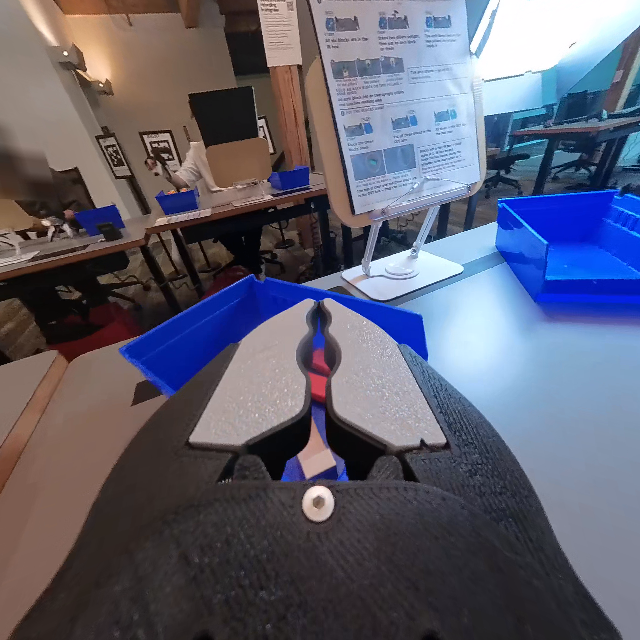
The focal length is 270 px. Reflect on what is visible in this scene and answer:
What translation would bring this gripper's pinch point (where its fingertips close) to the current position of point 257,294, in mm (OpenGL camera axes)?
(-104, 35, -306)

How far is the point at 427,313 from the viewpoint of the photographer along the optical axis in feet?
1.519

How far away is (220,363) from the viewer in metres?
0.087

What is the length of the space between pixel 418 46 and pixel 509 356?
0.490 metres

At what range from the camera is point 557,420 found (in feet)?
0.920

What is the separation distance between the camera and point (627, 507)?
0.707 ft

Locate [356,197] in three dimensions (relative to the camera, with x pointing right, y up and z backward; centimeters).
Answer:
(5.7, 19.3, -42.5)

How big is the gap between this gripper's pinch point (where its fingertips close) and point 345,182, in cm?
34.5

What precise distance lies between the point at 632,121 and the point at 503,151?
3.856 feet

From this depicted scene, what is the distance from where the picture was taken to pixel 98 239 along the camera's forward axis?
1.477 metres

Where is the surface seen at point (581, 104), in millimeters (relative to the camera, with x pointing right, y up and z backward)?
(3257, 2680, -3345)

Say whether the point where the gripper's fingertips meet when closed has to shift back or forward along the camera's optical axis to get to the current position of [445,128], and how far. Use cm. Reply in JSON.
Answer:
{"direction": "forward", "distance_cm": 32.0}

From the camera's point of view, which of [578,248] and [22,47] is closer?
[578,248]

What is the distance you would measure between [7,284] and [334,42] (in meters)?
1.818

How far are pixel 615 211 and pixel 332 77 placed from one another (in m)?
0.606

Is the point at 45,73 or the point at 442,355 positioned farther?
the point at 45,73

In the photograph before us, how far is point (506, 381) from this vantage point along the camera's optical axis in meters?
0.329

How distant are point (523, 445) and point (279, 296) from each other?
0.346 m

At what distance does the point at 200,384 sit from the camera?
79 millimetres

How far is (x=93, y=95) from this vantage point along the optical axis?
14.526 feet

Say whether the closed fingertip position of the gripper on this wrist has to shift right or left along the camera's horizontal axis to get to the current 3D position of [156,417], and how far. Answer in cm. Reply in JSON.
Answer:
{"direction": "left", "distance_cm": 4.2}

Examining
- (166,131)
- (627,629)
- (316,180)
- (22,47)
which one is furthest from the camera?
(22,47)

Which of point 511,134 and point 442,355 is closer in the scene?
point 442,355

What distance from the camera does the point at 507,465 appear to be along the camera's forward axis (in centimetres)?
6.0

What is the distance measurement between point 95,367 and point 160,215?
1.439m

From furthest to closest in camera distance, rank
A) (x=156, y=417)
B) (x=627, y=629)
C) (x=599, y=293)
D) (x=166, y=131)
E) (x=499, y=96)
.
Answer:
(x=166, y=131) → (x=499, y=96) → (x=599, y=293) → (x=627, y=629) → (x=156, y=417)

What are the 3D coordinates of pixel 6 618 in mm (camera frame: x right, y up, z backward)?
(-245, -233, -210)
